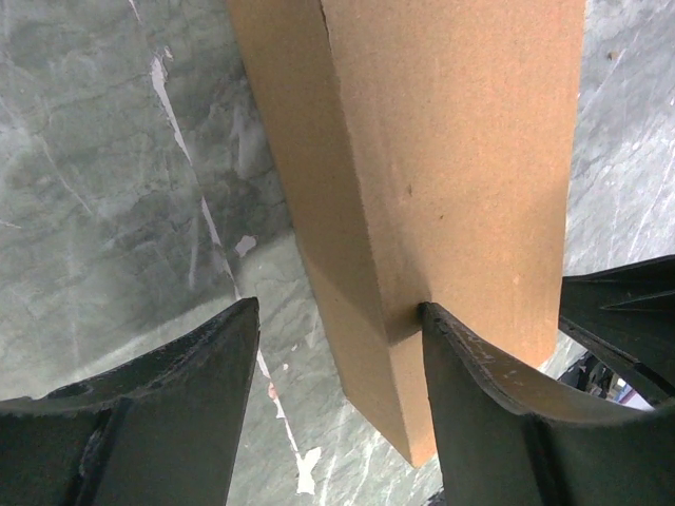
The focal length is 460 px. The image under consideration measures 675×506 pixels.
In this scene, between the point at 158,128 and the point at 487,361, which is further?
the point at 158,128

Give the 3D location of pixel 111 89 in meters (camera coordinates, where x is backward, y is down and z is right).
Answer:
(-0.119, -0.042, -0.058)

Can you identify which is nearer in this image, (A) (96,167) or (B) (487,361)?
(B) (487,361)

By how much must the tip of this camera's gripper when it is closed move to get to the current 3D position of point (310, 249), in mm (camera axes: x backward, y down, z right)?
(-14, -20, -10)

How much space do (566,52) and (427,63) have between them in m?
0.060

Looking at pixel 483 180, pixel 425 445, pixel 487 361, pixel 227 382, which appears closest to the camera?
pixel 487 361

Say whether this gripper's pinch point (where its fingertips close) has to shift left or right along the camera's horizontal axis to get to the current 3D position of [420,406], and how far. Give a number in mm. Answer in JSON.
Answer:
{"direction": "right", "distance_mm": 30}

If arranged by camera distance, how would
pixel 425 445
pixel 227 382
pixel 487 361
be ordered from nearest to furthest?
1. pixel 487 361
2. pixel 227 382
3. pixel 425 445

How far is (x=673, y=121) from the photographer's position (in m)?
0.332

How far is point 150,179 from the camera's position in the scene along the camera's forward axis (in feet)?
0.435

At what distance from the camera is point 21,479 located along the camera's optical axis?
0.050 metres

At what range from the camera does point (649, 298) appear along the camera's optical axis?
207mm

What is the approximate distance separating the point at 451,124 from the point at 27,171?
109 mm

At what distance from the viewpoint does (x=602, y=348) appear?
21.2cm

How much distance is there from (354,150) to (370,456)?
0.670ft

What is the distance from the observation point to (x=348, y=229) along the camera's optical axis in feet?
0.428

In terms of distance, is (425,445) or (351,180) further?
(425,445)

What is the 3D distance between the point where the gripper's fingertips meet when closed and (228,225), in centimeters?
4.6

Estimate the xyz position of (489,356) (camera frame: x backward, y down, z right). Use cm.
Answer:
(-9.5, 2.2, 3.2)

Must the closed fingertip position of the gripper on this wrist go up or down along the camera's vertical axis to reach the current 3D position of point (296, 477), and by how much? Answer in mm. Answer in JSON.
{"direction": "down", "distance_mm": 92}

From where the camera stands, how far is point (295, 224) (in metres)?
0.164

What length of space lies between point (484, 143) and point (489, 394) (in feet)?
0.276

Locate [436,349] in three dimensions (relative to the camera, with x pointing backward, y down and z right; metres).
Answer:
(-0.119, 0.025, 0.026)

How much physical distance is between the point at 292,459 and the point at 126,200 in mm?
147

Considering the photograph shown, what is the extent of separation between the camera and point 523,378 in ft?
0.271

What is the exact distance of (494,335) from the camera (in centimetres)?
17.7
